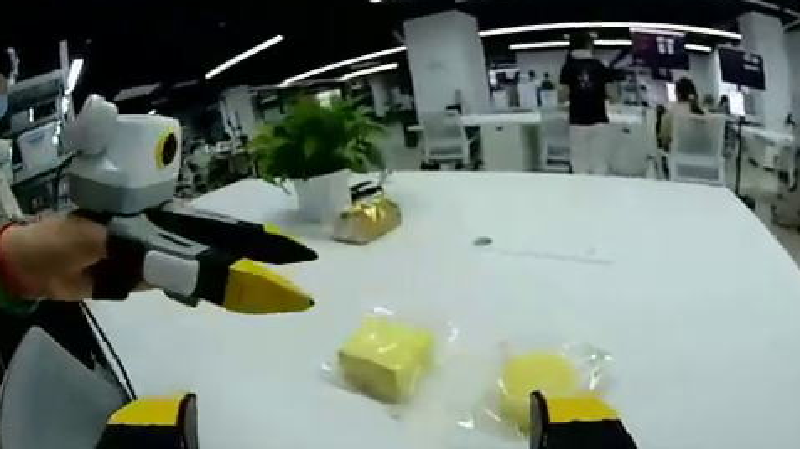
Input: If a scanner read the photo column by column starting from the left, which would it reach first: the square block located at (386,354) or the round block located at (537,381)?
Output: The square block.
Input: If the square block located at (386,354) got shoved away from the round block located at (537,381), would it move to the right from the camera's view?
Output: No.
